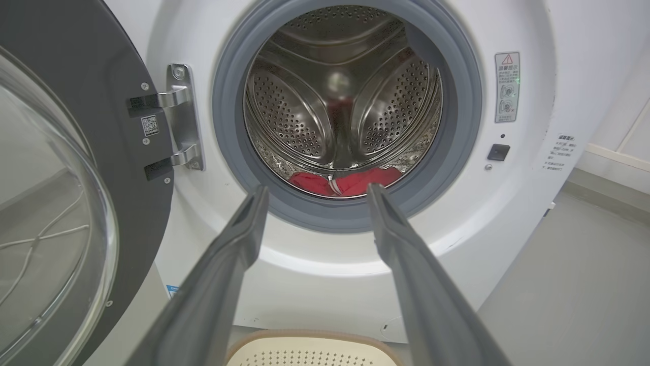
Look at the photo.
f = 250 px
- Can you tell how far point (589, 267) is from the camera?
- around 792 mm
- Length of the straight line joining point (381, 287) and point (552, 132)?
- around 335 mm
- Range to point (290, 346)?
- around 428 mm
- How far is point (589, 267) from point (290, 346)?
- around 1014 mm
